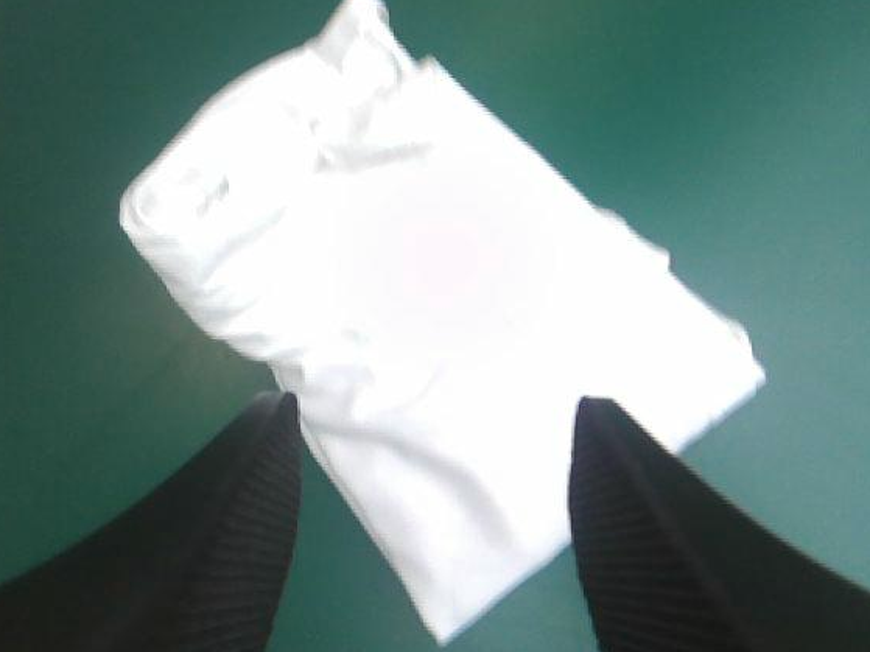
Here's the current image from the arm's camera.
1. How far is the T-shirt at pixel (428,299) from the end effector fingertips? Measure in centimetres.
23.4 cm
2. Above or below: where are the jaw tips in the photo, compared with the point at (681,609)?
above
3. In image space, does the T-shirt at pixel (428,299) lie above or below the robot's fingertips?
above
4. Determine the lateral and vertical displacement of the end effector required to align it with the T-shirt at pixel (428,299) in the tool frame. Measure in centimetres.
left: 0.1 cm, down: 7.6 cm
